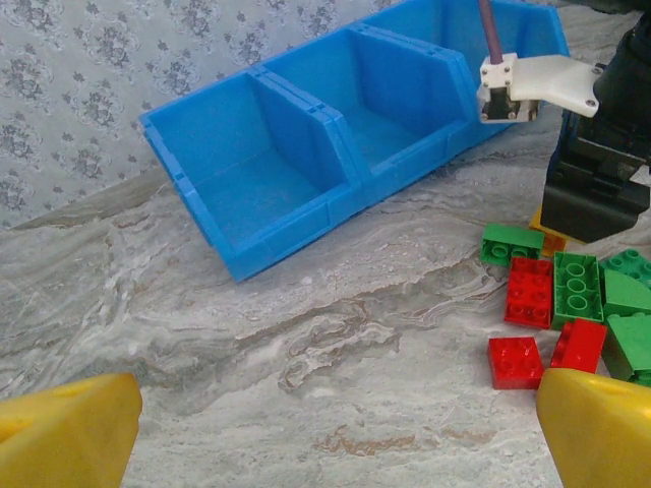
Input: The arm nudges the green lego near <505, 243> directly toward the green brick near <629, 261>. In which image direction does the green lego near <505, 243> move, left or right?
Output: Right
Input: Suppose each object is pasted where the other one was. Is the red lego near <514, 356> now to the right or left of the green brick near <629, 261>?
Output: Right
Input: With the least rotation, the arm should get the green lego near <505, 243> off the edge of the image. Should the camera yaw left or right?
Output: Left
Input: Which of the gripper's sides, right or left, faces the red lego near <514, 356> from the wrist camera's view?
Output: Right
